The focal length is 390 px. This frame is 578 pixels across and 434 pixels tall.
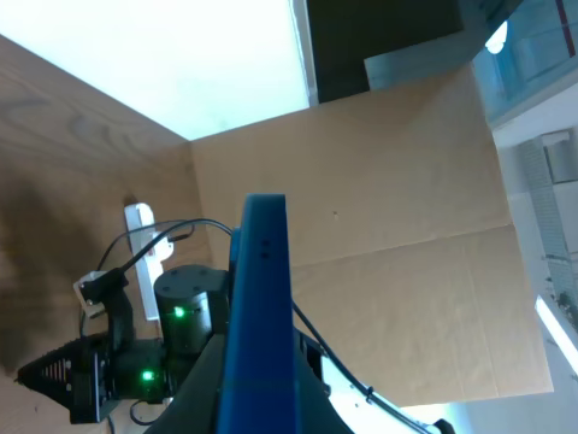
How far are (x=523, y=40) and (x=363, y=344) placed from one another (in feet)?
8.979

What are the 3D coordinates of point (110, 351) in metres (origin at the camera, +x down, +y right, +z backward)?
(0.128, -0.170, -0.358)

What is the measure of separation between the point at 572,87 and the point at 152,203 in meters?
2.223

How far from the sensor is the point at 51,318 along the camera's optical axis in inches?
17.72

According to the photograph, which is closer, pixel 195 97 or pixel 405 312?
pixel 195 97

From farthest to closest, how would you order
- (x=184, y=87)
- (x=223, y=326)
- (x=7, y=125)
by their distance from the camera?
(x=184, y=87) → (x=7, y=125) → (x=223, y=326)

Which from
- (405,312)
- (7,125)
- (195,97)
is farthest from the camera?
(405,312)

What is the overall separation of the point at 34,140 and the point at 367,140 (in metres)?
0.762

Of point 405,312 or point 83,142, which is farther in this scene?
point 405,312

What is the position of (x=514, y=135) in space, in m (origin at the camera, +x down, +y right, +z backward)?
(-0.560, 1.547, -2.810)

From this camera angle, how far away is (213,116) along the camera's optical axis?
95.9 centimetres

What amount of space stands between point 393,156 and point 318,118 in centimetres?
21.5

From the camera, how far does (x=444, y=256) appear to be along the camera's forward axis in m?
0.993

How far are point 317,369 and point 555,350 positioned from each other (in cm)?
313.4

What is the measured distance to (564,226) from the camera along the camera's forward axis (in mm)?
2751

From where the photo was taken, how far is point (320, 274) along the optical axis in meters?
1.037

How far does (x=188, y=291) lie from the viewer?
0.331 metres

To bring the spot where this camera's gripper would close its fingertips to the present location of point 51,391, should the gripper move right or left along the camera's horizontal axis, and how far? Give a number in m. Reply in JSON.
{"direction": "left", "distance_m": 0.219}

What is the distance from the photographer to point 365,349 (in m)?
1.018

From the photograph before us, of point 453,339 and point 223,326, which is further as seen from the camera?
point 453,339

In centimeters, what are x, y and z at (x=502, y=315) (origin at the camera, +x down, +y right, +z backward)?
(23.5, 51.0, -97.5)

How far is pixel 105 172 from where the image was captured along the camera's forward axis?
64.8 centimetres

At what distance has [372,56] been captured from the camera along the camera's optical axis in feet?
3.247

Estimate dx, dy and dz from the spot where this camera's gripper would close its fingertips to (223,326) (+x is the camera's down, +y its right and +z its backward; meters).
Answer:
(0.062, -0.049, -0.244)

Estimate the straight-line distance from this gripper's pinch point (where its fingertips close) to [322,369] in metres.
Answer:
0.321

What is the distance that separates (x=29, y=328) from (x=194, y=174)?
2.395 feet

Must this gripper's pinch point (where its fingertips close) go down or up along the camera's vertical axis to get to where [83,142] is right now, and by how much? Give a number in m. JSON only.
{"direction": "up", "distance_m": 0.153}
